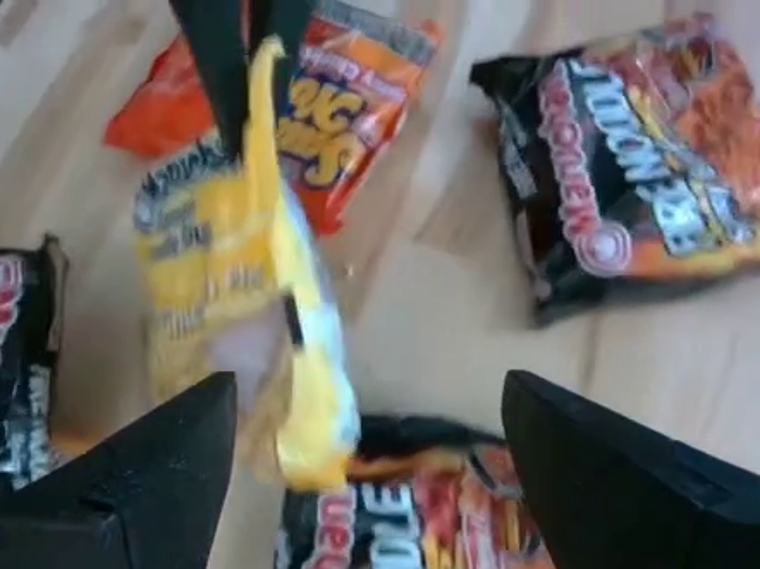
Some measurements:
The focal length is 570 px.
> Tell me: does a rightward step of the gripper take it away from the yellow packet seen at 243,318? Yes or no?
yes
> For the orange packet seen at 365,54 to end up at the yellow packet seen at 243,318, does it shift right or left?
left
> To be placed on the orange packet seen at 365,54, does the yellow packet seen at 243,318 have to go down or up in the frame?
up
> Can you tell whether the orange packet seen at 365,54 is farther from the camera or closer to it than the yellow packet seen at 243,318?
farther
